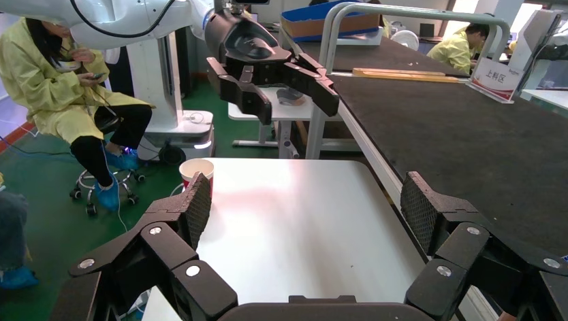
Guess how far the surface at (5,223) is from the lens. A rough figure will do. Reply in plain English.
The picture puts the surface at (5,223) at a depth of 1116 mm.
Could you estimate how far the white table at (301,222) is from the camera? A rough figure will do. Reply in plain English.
The white table at (301,222) appears at a camera distance of 755 mm.
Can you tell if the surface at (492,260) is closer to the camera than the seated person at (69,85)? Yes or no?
Yes
